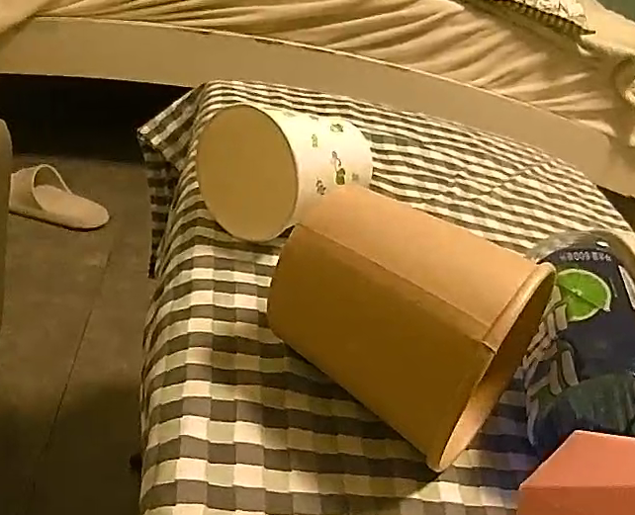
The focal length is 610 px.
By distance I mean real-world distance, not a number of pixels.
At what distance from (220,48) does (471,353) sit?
1161 mm

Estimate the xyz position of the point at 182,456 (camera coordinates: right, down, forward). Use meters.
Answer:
(-0.045, 0.068, 0.198)

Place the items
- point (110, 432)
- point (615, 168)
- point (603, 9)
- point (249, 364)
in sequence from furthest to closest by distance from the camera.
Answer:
1. point (603, 9)
2. point (615, 168)
3. point (110, 432)
4. point (249, 364)

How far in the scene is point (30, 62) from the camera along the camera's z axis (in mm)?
1176

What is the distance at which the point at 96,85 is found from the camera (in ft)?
4.97

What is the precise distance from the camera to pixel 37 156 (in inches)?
52.94

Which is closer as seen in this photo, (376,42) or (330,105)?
(330,105)

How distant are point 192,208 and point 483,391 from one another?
0.19 metres

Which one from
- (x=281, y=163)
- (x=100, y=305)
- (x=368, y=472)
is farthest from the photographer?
(x=100, y=305)

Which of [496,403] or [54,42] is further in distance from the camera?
[54,42]

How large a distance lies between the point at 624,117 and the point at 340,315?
146.8 cm

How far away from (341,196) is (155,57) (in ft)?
3.65

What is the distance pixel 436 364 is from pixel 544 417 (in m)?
0.07

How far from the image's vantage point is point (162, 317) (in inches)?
10.58

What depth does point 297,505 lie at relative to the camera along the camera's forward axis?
0.640 ft

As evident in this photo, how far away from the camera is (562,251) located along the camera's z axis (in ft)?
0.93

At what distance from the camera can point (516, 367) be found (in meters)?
0.26

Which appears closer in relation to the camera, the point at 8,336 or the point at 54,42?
the point at 8,336

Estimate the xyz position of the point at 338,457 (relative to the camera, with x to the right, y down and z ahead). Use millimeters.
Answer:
(10, 72, 217)

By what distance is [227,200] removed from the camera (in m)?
0.32

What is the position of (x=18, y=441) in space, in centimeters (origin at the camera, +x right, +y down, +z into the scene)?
(-38.9, 23.9, 70.3)

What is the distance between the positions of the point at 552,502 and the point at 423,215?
0.11m

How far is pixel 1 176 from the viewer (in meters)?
0.58
